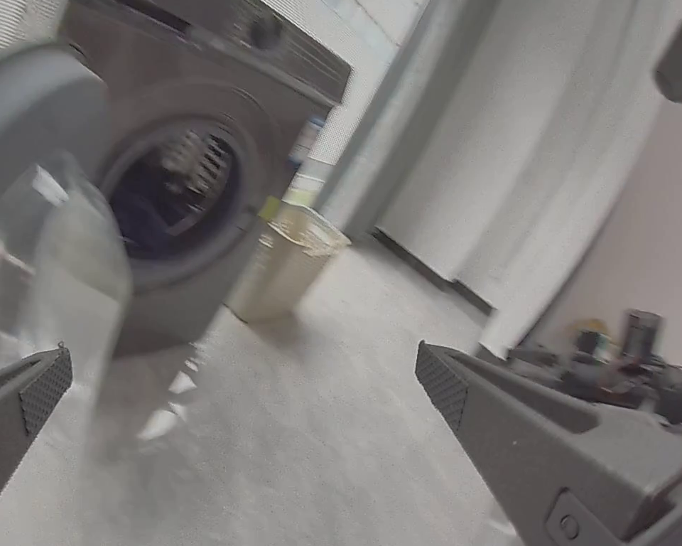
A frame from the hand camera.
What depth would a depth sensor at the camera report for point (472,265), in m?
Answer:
3.08
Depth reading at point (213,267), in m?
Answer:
0.81
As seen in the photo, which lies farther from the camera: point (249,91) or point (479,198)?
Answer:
point (479,198)
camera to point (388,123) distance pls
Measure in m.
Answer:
2.19
